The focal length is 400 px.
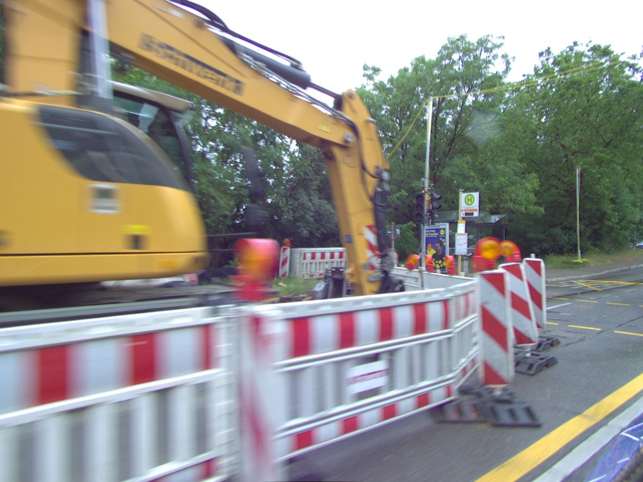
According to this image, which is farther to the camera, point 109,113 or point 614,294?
point 614,294

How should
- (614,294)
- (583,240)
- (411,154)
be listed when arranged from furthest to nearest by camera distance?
(583,240), (411,154), (614,294)

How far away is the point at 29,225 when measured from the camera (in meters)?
2.42

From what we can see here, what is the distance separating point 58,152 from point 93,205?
38 cm

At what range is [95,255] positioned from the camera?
263cm

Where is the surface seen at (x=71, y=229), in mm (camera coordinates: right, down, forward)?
(-1615, -68, 2548)

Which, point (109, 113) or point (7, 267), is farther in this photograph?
point (109, 113)

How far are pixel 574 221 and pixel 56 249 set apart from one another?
3267cm

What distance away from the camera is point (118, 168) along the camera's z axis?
275 cm

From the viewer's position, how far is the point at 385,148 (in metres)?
5.16

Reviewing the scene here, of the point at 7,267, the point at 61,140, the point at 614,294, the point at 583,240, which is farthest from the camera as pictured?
the point at 583,240

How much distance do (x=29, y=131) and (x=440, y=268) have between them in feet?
20.0

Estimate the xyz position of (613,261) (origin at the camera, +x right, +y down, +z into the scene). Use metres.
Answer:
(20.02, 1.33, 27.79)

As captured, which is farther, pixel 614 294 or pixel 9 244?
pixel 614 294

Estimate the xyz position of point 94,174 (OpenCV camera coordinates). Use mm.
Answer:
(-1551, -440, 2695)

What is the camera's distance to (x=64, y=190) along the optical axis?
2.52 meters

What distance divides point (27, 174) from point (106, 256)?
0.66 metres

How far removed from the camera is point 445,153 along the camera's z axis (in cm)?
2276

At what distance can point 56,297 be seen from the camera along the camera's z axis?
314cm

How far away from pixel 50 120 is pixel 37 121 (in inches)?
3.1

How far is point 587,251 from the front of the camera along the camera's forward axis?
2982cm

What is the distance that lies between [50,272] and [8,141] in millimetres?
796

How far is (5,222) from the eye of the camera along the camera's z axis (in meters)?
2.37
